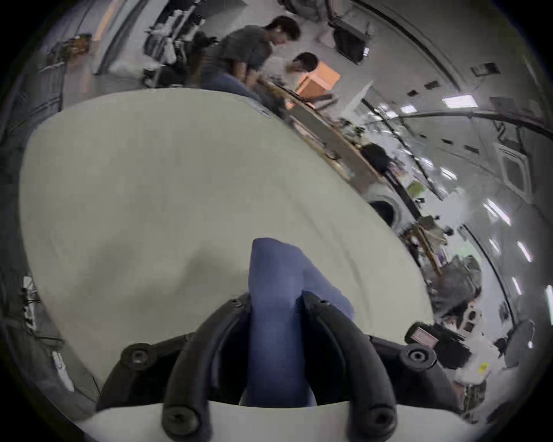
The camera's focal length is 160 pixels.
Input: Point (335, 84) and point (401, 222): distance?
A) 5.580m B) 2.681m C) 1.288m
Output: A)
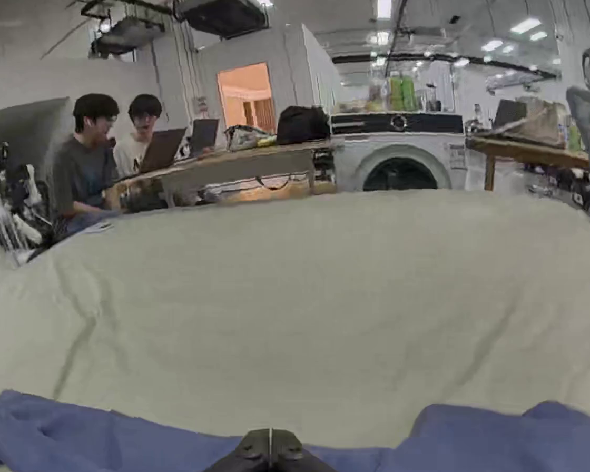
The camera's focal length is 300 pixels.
Input: Point (434, 274) and point (89, 274): distance?
A) 0.715m B) 1.140m C) 1.817m
Output: A)
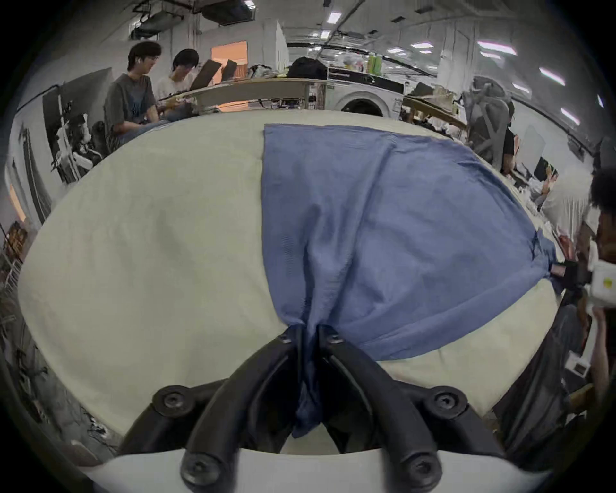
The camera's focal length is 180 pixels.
Input: Point (337, 107) and point (198, 135): distance?
A) 1.090m B) 0.113m C) 0.241m D) 0.512m
Output: A)
